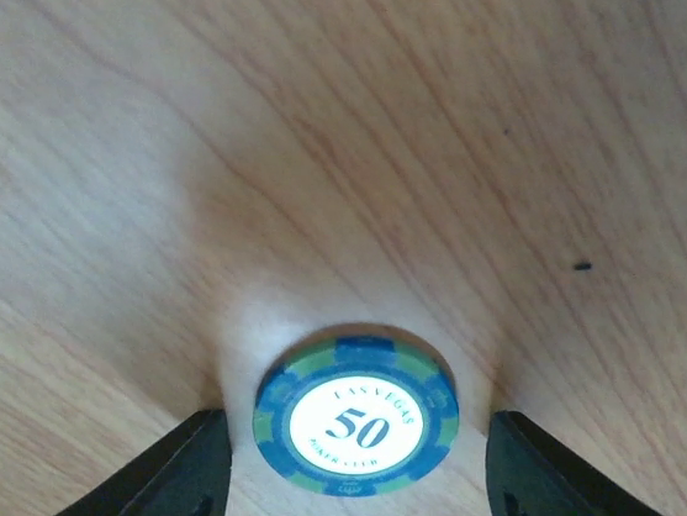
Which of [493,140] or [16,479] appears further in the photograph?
[16,479]

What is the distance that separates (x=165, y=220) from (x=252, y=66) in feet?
0.089

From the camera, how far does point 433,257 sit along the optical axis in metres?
0.079

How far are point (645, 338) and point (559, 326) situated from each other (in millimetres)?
18

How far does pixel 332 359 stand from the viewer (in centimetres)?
8.4

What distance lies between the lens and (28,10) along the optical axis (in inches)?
2.47

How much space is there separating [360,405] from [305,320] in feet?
0.063

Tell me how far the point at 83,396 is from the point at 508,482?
8.1cm

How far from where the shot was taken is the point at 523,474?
7.9 centimetres

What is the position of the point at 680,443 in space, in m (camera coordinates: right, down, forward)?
(0.072, 0.040, 0.100)

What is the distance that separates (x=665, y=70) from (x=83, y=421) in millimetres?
116

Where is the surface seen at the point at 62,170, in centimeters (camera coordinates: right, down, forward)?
(-4.1, -1.3, 7.2)

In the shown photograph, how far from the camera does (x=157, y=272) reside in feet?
0.261

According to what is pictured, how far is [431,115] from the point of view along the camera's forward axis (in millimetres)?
69

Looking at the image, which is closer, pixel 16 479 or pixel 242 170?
pixel 242 170

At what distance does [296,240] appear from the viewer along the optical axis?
0.254 ft

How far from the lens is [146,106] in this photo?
6.8 centimetres

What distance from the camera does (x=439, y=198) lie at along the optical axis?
75 mm

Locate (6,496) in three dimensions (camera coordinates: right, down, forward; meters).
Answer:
(-0.072, 0.051, 0.103)

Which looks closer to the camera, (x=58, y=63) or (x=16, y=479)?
(x=58, y=63)

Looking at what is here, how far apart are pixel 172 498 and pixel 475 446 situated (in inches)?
2.35
